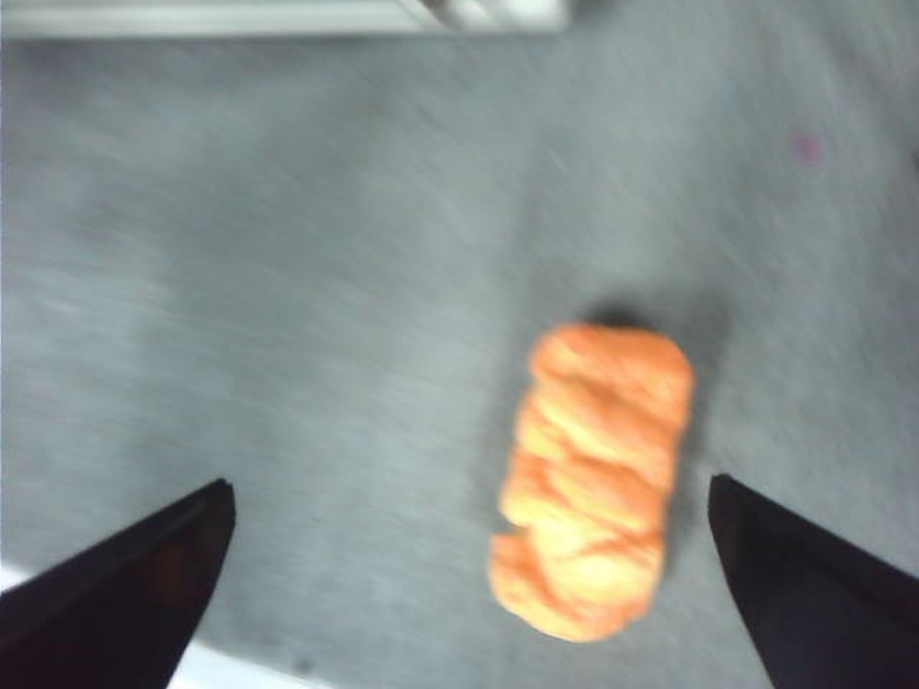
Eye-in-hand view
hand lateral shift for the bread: 4.0 centimetres to the right.
